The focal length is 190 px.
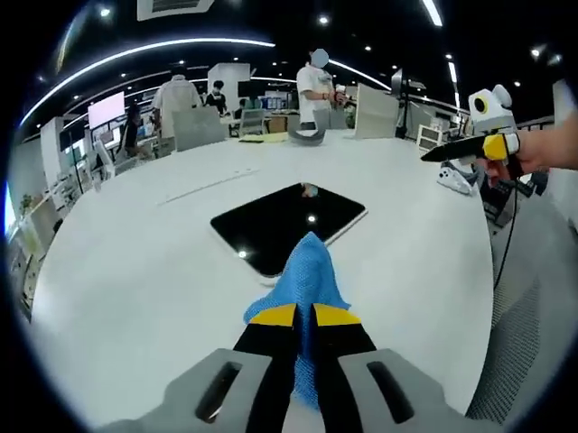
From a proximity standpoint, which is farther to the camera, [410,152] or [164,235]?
[410,152]

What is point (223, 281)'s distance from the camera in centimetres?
19.4

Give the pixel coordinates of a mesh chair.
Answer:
(528, 353)

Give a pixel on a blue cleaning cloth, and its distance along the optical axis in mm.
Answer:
[306,270], 137 mm

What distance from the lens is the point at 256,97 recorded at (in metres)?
3.396

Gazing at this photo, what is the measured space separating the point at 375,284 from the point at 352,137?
1.134m

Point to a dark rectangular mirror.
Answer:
(287, 225)

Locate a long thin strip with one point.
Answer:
[209,183]

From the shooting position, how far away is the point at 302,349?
93 mm

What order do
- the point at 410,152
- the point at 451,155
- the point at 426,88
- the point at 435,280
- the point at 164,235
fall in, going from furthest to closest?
the point at 426,88
the point at 410,152
the point at 164,235
the point at 451,155
the point at 435,280

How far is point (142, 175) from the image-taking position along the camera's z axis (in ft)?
1.757

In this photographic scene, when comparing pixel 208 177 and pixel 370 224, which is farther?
pixel 208 177

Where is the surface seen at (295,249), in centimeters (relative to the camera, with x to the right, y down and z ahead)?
(-0.3, 2.3, 15.5)

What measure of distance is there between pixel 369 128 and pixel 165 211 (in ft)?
4.091

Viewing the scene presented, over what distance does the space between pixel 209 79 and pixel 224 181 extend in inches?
266.87

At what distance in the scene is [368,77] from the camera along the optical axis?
475.8 centimetres

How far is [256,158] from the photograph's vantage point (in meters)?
0.604

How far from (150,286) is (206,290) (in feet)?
0.271

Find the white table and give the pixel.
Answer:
[135,279]

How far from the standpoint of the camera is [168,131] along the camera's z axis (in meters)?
1.526

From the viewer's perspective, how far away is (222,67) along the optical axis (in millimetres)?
4250

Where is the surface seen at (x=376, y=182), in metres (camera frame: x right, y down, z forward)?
(0.195, -0.097, 0.449)
